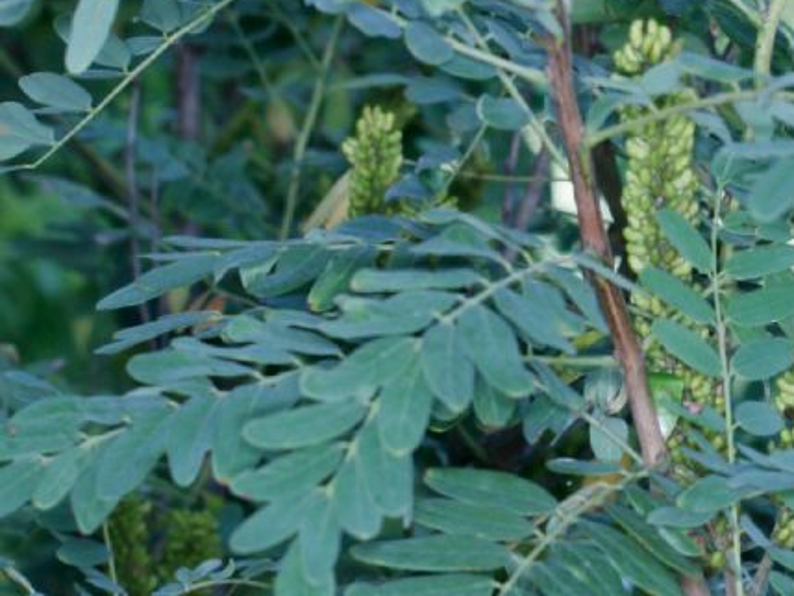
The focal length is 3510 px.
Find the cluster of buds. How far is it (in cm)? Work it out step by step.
Location: (656, 176)
Edges: (646, 21), (665, 367)
Size in the image = √((665 - 646)² + (367 - 21)²) = 347 px
Actual size ≈ 14.1 cm
Distance = focal length · actual size / size in the image = 3510 · 14.1 / 347 = 142.6 cm
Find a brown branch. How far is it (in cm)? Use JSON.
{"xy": [633, 371], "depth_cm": 143.9}
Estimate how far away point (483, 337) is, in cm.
134.7
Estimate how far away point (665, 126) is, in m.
1.425
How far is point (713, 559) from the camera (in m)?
1.434
